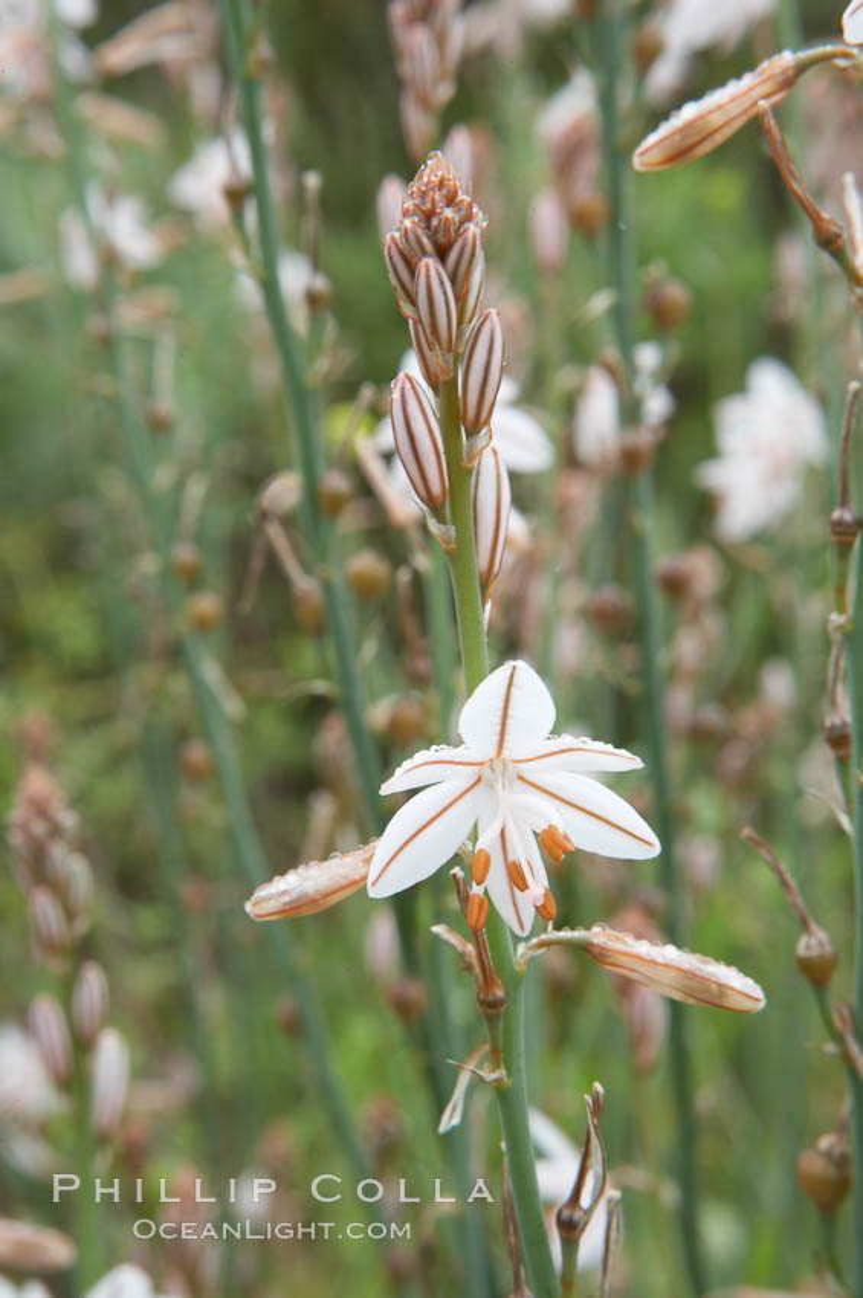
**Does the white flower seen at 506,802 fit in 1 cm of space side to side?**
No.

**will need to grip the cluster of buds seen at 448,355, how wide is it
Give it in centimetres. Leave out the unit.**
0.9

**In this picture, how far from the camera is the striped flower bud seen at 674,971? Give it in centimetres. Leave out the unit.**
15.2

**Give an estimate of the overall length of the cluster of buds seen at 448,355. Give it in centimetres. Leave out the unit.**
3.3

